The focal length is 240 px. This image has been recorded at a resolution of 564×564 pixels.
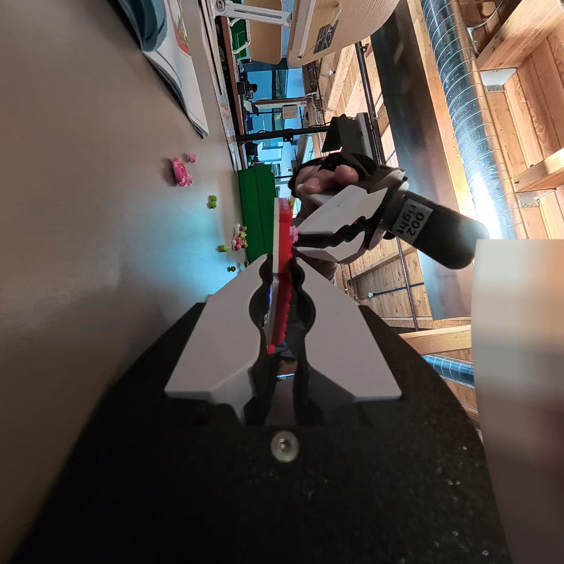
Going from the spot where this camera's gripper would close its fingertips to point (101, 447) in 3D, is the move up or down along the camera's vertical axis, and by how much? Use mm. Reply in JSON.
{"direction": "down", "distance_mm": 52}

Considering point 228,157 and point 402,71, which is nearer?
point 228,157

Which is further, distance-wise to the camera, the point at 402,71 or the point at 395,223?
the point at 402,71

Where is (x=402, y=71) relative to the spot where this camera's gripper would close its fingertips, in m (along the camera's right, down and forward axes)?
(1.361, -2.360, 2.518)

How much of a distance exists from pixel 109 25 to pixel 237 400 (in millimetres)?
142

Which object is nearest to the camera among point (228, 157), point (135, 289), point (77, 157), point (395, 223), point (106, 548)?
point (106, 548)

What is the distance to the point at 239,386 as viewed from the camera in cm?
6.8

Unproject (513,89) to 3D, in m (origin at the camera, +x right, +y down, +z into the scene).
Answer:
(2.270, -1.887, 2.319)

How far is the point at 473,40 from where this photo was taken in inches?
101.12

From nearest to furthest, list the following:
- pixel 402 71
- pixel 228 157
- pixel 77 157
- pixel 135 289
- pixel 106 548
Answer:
pixel 106 548 < pixel 77 157 < pixel 135 289 < pixel 228 157 < pixel 402 71

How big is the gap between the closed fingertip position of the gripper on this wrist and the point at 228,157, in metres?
0.402

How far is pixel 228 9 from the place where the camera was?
428 millimetres

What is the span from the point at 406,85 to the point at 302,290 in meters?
3.623

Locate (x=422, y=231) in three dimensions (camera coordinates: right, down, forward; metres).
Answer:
(0.141, -0.050, 0.237)

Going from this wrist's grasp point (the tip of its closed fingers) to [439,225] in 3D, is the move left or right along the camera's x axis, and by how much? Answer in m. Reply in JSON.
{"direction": "right", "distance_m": 0.149}

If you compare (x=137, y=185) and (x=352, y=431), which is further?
(x=137, y=185)

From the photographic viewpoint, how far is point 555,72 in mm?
1990

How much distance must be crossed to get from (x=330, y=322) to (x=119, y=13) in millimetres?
152

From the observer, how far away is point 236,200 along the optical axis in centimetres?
52.6

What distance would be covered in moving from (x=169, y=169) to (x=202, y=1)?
0.384m

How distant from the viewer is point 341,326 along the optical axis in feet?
0.278

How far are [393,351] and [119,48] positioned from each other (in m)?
0.154

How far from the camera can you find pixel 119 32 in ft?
0.317

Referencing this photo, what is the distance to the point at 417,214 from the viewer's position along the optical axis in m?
0.238

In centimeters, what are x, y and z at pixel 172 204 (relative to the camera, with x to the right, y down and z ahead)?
(-6.2, -4.4, 13.3)

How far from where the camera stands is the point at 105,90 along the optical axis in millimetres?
82

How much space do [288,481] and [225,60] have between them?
221.7 centimetres
